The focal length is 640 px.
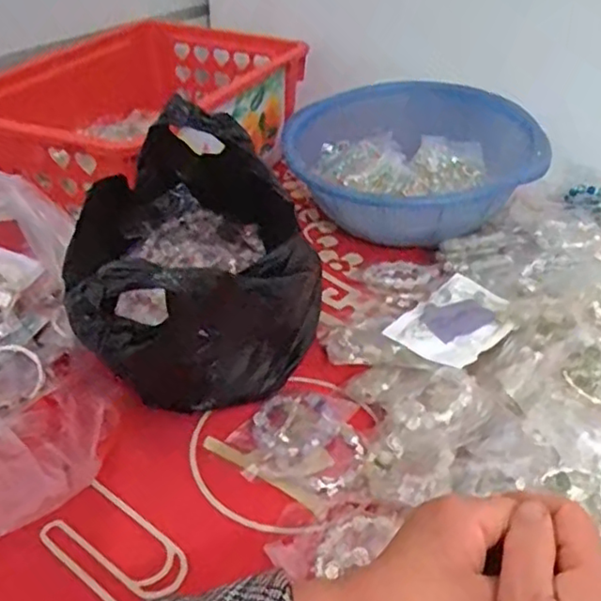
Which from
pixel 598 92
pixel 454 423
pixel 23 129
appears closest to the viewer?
pixel 454 423

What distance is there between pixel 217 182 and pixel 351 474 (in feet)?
0.891

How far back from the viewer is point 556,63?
0.785 metres

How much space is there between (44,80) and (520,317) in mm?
514

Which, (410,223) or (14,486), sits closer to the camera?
(14,486)

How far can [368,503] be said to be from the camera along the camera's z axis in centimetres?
40.9

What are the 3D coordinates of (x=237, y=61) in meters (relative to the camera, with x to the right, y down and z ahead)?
(-0.077, -0.291, 0.779)

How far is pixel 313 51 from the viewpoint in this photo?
75.0 cm

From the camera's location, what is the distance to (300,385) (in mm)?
492

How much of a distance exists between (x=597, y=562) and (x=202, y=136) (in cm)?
48.2

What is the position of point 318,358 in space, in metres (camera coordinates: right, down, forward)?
(0.015, 0.047, 0.519)

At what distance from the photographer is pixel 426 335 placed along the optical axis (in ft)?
1.609

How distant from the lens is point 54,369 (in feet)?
1.629

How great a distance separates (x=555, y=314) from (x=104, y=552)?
0.344 m

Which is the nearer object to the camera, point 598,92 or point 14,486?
point 14,486

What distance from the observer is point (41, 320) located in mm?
514

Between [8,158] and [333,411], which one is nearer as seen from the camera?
[333,411]

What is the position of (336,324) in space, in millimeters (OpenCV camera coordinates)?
(31, 21, 551)

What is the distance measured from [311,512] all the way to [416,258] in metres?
0.334

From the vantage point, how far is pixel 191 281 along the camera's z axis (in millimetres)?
360

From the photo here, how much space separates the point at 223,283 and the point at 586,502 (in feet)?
0.819

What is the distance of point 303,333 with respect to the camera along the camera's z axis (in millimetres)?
529

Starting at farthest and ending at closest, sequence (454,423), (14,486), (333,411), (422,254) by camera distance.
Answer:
(422,254) > (333,411) > (454,423) > (14,486)
